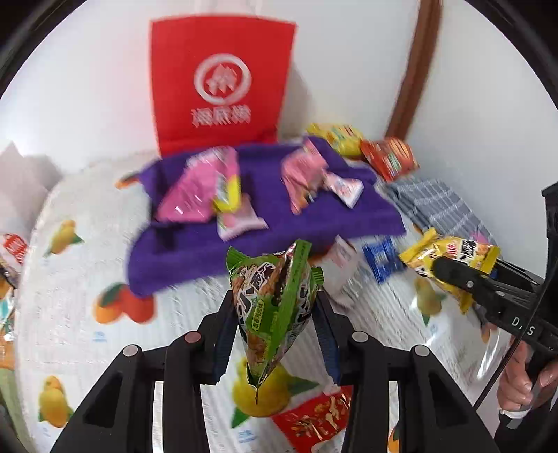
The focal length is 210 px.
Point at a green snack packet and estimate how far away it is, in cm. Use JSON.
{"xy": [276, 296], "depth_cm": 8.8}
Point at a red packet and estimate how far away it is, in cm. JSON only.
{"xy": [314, 422], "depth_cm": 12.5}
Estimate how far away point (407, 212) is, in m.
0.347
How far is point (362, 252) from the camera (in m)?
0.269
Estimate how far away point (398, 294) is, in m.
0.236
